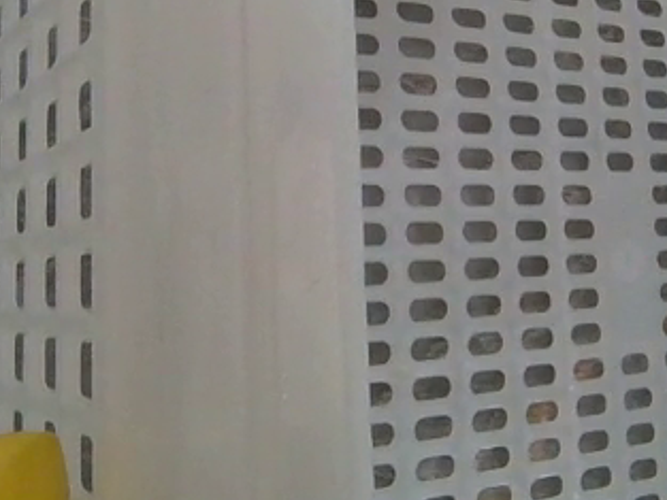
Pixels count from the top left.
Prompt: Can you tell how far the spot at (x=269, y=194) is from the camera?
Response: ~8.9 cm

Prompt: quick q: the spot at (x=525, y=420) under 50 cm from the cam? Return a boolean.
Response: True

Prompt: Find the depth of the spot at (x=224, y=213).
Response: ~8.7 cm

